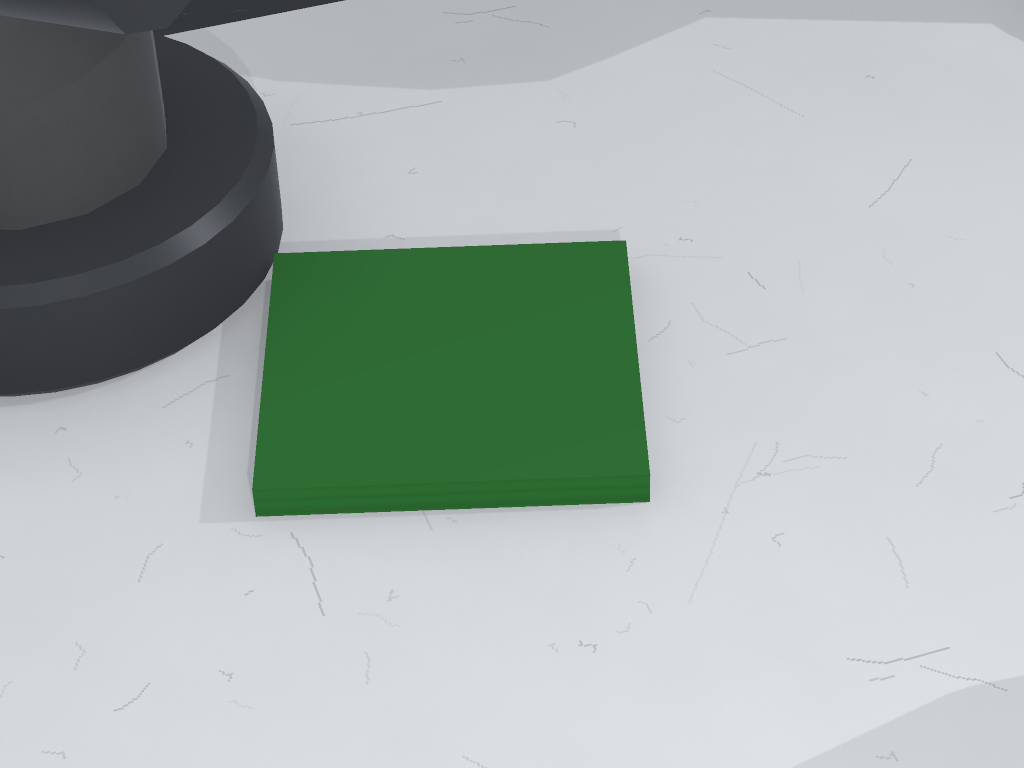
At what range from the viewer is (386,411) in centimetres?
57.5

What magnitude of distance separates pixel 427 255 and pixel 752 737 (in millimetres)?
181

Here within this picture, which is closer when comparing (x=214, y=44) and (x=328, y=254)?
(x=328, y=254)

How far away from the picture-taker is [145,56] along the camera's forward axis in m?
0.599

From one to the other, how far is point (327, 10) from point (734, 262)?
0.183m

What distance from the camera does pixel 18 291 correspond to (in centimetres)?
57.6

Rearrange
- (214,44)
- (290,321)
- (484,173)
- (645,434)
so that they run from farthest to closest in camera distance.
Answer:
(214,44), (484,173), (290,321), (645,434)

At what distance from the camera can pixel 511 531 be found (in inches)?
21.80

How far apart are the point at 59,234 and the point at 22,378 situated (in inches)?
1.48

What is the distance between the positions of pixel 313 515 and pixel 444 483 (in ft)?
0.108

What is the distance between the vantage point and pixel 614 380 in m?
0.582

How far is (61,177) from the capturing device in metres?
0.590

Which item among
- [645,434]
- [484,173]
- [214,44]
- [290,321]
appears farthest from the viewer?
[214,44]

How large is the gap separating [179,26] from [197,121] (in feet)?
4.696

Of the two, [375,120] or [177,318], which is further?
[375,120]

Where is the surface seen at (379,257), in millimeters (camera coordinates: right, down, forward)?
(-35, -34, 625)

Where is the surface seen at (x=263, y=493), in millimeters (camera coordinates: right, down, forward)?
(-59, 26, 555)

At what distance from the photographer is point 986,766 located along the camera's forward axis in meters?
0.494

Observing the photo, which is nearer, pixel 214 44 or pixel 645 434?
pixel 645 434

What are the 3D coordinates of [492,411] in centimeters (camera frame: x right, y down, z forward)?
(-0.5, 0.7, 57.4)

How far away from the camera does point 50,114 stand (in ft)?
1.895

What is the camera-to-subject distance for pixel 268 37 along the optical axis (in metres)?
0.731

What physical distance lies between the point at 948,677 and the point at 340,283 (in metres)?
0.197
